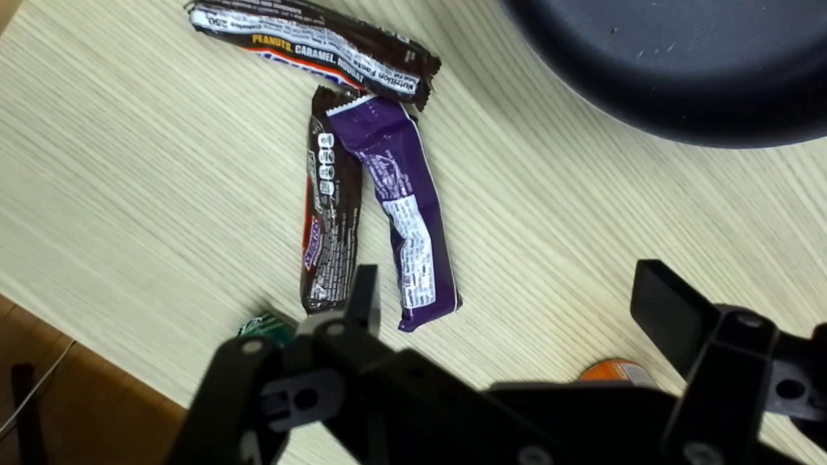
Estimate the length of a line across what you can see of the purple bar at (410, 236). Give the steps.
Real size ≈ 13.6 cm
Edge pixels: (364, 97), (438, 318)
Apparent size = √((438 - 364)² + (318 - 97)²) = 233 px
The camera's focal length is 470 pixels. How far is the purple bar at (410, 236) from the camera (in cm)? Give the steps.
Depth = focal length × real size / apparent size = 470 × 13.6 / 233 = 27.4 cm
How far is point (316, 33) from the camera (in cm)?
23.0
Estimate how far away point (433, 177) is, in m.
0.285
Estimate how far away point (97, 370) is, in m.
1.173
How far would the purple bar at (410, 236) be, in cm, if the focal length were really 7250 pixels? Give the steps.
Depth = focal length × real size / apparent size = 7250 × 13.6 / 233 = 423.2 cm
